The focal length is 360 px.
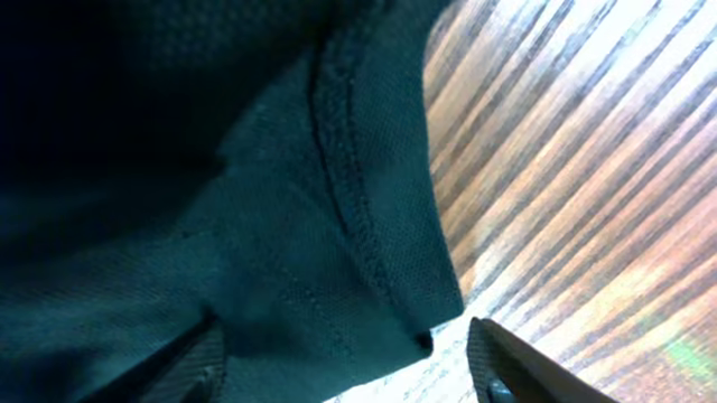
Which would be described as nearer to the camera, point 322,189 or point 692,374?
point 322,189

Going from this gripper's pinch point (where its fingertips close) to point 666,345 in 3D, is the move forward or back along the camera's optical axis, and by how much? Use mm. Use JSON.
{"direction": "forward", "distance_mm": 25}

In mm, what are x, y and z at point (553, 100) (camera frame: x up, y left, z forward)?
(22, -43, 78)

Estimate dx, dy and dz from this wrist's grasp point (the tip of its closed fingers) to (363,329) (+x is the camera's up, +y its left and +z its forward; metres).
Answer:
(-0.001, -0.002, 0.005)

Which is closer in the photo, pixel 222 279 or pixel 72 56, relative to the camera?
pixel 72 56

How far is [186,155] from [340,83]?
35 millimetres

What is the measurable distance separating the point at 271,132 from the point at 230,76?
0.013 metres

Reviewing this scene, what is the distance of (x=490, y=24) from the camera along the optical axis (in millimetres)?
70

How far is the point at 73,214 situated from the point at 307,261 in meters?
0.052

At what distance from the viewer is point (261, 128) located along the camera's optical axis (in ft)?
0.244

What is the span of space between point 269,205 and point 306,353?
0.154 feet

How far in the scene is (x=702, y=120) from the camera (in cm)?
8.3

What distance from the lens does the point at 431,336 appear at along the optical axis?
10.8 centimetres

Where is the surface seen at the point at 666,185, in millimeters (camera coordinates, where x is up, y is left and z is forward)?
(4, -78, 90)

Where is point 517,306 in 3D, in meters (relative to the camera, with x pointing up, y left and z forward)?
(-0.031, -0.047, 0.106)

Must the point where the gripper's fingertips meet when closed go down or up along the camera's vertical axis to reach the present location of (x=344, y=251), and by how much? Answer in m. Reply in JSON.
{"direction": "up", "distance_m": 0.022}

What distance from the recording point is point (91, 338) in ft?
0.306

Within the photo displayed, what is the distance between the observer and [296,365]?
0.343 feet

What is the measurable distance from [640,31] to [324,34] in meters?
0.064

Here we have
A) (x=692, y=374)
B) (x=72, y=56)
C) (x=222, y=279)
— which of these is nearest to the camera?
(x=72, y=56)

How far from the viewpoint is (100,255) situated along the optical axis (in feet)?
0.269

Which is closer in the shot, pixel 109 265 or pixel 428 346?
pixel 109 265

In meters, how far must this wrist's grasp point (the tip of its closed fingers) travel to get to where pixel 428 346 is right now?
0.026

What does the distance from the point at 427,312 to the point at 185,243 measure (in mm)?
65

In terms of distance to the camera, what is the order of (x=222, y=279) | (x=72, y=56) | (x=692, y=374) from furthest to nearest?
(x=692, y=374) > (x=222, y=279) > (x=72, y=56)

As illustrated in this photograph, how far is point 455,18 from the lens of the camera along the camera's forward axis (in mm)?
69

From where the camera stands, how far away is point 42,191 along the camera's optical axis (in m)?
0.074
